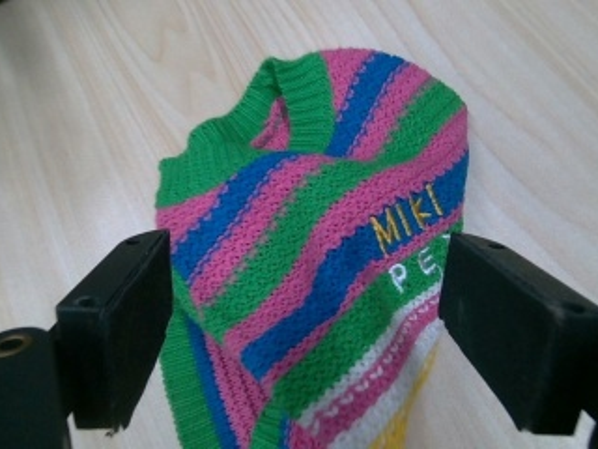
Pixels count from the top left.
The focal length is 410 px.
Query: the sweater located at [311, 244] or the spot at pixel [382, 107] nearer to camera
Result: The sweater located at [311, 244] is nearer the lens.
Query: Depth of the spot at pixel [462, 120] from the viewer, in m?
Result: Looks like 0.184 m.
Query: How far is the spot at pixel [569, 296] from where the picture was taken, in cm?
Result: Looks like 7.1 cm.
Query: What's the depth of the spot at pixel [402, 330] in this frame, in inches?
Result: I'd estimate 5.8 in.
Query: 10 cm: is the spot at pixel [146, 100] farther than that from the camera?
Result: yes
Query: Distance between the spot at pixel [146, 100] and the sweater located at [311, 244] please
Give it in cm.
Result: Roughly 14.1 cm in a straight line.
